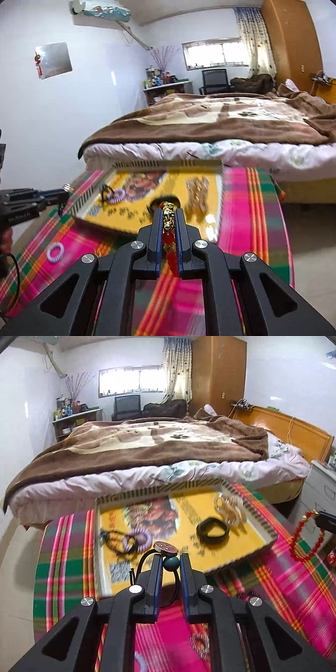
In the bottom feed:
| the bed at pixel [148, 446] distance to camera (millimeters) | 853 |
| the yellow tray at pixel [257, 540] distance to camera (millimeters) | 286 |
| the spot at pixel [266, 418] distance to camera (millimeters) | 1361 |
